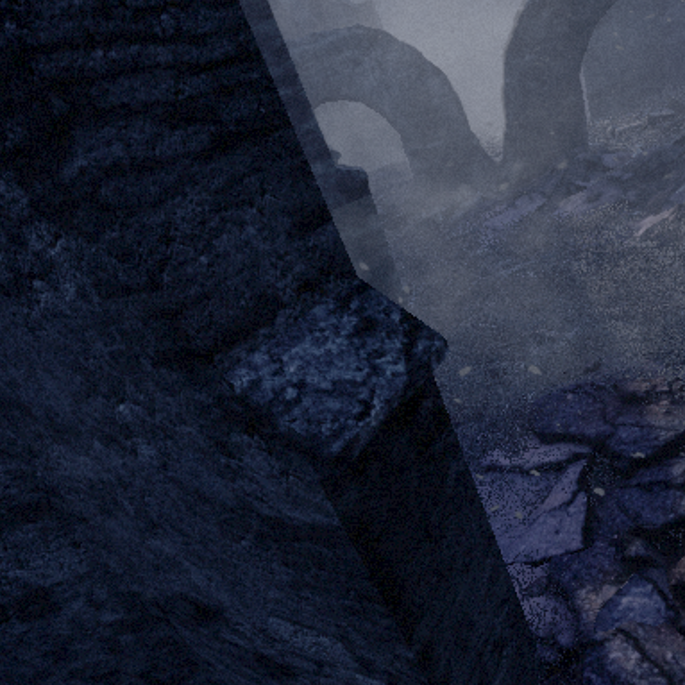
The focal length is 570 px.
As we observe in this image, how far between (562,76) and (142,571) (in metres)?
11.8

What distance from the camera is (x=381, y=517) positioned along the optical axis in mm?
1647

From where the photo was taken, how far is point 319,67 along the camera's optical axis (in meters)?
12.5

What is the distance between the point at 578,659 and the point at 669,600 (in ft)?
1.70

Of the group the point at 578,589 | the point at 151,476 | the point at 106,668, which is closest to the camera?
the point at 151,476

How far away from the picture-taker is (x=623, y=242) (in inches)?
278

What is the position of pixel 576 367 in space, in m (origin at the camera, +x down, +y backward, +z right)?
(0.22, -4.74, 2.04)

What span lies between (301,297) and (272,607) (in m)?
1.16

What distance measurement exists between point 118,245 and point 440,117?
12.3 meters

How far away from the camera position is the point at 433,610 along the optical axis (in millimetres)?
1796

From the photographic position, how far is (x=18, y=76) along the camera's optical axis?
1.31 m

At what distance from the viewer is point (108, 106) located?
1372mm

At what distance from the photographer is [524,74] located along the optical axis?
11.3 meters

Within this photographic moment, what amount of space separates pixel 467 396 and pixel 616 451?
5.52 feet

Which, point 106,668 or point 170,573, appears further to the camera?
point 106,668

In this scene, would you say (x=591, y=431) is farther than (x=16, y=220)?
Yes

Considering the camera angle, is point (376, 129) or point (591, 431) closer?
point (591, 431)

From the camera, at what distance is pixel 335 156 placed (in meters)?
10.4

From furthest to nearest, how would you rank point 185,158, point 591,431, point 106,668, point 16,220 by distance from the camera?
point 591,431
point 106,668
point 16,220
point 185,158

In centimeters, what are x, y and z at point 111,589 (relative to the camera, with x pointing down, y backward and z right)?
(121, -285, -110)

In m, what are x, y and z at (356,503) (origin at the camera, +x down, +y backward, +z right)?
(0.46, -1.58, 0.05)

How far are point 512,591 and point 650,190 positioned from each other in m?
8.26

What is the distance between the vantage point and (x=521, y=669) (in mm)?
2212
